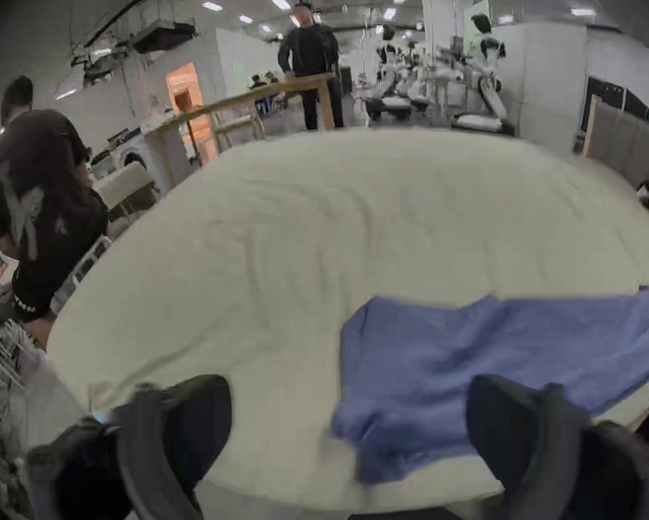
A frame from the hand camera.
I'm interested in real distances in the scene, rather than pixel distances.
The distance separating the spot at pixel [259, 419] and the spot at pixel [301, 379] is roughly 56 mm.
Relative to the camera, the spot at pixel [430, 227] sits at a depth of 339 mm.
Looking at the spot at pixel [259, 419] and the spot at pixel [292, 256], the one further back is the spot at pixel [292, 256].
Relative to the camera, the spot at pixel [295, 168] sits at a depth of 633 mm.
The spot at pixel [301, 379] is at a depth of 203 mm.
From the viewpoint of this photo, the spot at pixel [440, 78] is 2732 mm away.
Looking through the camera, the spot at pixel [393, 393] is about 177 mm away.
